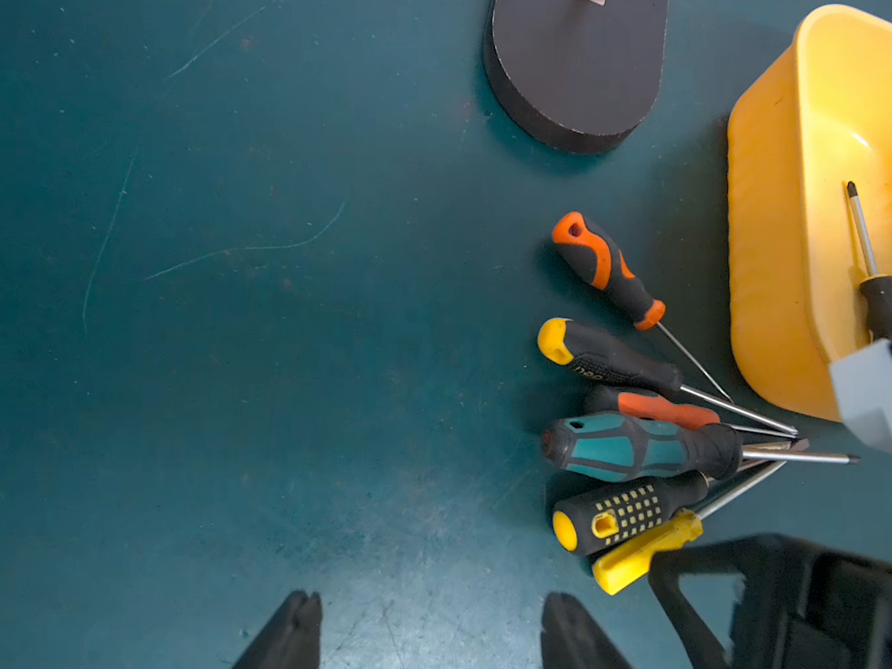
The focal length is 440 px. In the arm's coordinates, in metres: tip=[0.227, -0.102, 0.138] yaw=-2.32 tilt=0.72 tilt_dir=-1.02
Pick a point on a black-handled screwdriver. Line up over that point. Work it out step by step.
Black-handled screwdriver: pixel (578, 346)
Spot straight below the gripper: (374, 540)
Error right in the picture: about 0.103 m
Error up in the picture: about 0.093 m
Picture right, in the arm's axes = (cos(yaw), sin(yaw)) = (cos(-2.32), sin(-2.32)) = (-0.681, -0.732)
Picture up, in the arm's axes = (-sin(yaw), cos(yaw)) = (0.732, -0.681)
Move = error right * picture right + error up * picture up = 0.103 * (-0.681, -0.732) + 0.093 * (0.732, -0.681) = (-0.002, -0.139) m
Goal = tip + move = (0.227, -0.102) + (-0.002, -0.139) = (0.225, -0.241) m
Length of the move = sqrt((-0.002)^2 + (-0.139)^2) = 0.139 m
Lined up before moving (within 0.02 m)? 0.139 >= 0.02, so no
